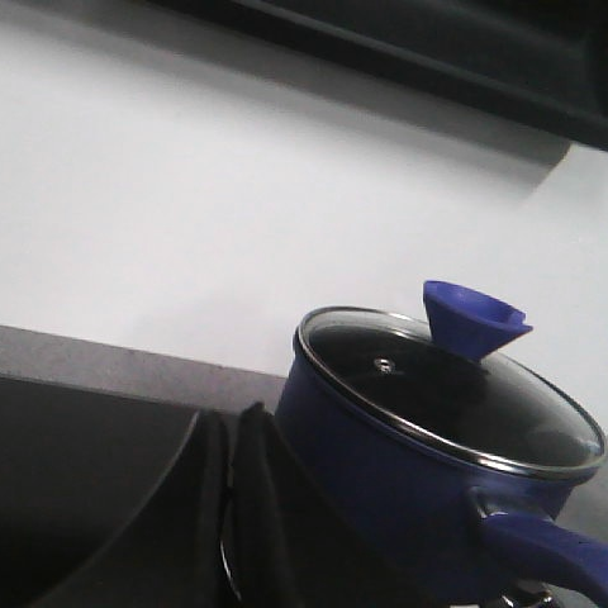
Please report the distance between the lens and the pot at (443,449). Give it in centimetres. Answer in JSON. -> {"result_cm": 27.1}
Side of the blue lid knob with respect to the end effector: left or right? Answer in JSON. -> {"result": "right"}
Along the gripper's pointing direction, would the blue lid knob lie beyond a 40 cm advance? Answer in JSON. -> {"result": false}
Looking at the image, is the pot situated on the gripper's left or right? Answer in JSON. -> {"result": "right"}
